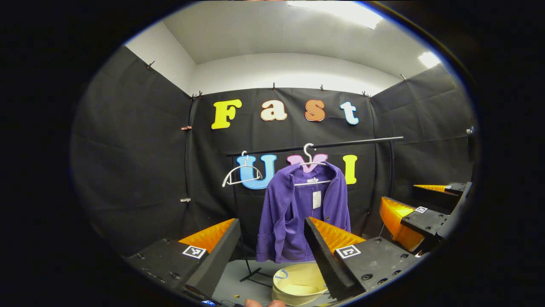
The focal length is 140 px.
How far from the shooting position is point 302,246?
56.5cm

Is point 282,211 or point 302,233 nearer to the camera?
point 282,211

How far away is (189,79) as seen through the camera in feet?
4.930

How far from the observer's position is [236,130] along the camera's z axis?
1.143 meters

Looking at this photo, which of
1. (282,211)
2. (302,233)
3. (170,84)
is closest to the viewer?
(282,211)

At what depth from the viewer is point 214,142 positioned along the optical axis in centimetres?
112.8

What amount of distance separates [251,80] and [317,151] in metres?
1.304

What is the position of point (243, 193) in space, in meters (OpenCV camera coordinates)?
(-0.248, 0.367, 1.105)

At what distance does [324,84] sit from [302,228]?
1.537 meters

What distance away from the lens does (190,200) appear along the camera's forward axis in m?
1.039

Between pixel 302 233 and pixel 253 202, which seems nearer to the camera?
pixel 302 233

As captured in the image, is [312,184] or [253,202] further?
[253,202]

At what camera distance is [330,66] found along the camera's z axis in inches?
57.95

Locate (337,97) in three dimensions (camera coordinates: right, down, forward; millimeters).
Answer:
(678, -682, 1174)

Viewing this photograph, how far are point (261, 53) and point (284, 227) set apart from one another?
2495mm

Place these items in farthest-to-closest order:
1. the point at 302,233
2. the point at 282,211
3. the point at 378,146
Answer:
the point at 378,146 → the point at 302,233 → the point at 282,211

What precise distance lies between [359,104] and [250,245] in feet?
6.572

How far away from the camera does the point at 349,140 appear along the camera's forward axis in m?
1.123

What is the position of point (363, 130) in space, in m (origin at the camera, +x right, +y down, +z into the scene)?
(0.906, -0.285, 1.114)

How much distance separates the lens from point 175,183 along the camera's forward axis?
0.911 m

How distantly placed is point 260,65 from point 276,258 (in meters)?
2.333

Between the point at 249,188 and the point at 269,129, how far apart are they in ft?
1.952

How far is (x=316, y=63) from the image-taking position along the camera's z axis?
1502 millimetres
